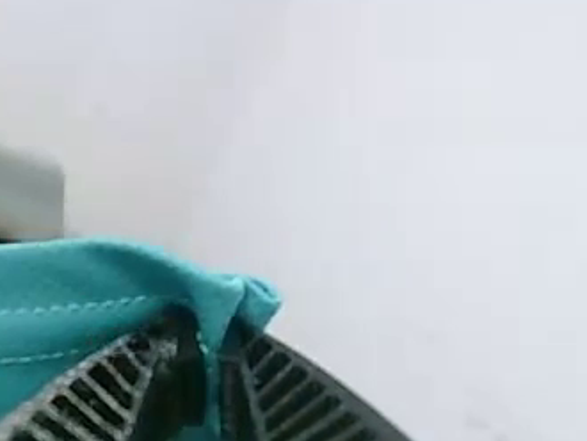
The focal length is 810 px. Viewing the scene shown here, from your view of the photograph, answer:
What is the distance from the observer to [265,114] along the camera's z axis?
1521mm

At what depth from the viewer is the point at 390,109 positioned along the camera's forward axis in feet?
3.714

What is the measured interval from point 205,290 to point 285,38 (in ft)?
4.811

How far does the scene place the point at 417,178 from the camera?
3.361 feet

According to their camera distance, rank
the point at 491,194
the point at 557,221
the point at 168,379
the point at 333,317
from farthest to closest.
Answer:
the point at 333,317
the point at 491,194
the point at 557,221
the point at 168,379

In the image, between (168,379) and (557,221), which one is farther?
(557,221)

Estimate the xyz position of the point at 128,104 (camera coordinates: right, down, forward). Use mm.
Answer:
(-346, -245, 1673)

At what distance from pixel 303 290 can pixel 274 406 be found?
3.567ft

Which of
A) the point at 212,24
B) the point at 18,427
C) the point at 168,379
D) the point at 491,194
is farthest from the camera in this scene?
the point at 212,24

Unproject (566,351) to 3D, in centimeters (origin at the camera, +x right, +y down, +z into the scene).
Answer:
(24.3, 11.6, 74.0)

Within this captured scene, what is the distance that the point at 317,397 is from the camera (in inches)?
4.17

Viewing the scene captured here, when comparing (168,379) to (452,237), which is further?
(452,237)

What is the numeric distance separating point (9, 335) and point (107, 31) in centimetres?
159.3

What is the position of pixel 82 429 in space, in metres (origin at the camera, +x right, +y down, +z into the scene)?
(-0.026, 0.026, 0.100)

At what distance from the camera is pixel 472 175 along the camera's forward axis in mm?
935

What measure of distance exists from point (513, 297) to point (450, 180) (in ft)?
0.638

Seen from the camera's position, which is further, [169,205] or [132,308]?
[169,205]

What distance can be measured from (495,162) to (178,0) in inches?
37.33

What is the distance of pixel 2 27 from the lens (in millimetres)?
1606

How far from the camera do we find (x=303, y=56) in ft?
4.749

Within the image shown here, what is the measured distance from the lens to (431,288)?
0.933 meters

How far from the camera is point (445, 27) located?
3.536 ft

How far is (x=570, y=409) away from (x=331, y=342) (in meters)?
0.409
